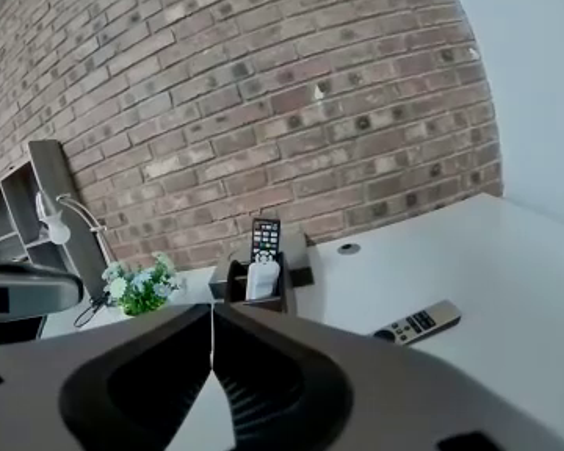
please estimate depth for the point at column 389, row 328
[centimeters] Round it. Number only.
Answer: 37
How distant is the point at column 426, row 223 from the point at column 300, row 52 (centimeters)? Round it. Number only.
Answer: 56
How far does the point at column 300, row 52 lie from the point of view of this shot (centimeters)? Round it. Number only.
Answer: 53
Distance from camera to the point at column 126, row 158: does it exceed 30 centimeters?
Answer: yes
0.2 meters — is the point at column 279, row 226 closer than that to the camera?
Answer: no
